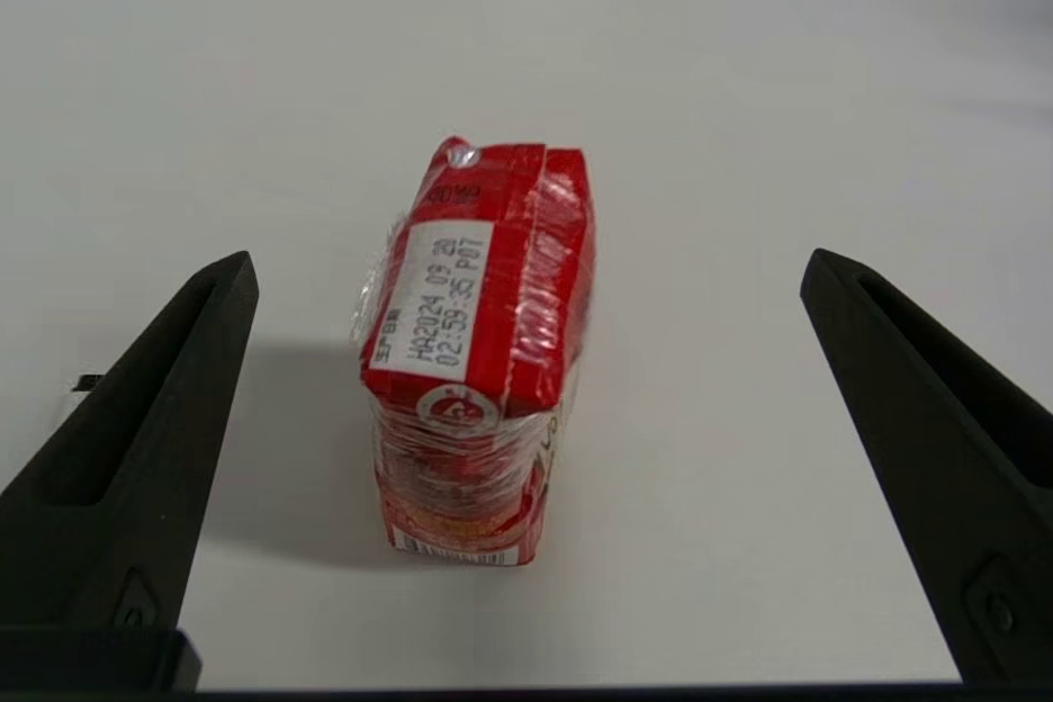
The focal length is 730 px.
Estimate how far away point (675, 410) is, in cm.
18.8
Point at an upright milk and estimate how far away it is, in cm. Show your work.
Location: (474, 342)
Edges: (369, 323), (573, 368)
Apparent span = sqrt((573 - 369)^2 + (368 - 323)^2) = 209 px
Real span ≈ 3.0 cm
Distance from the camera = focal length * real span / apparent span = 730 * 3.0 / 209 = 10.5 cm
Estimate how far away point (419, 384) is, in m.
0.095
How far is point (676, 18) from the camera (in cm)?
28.3
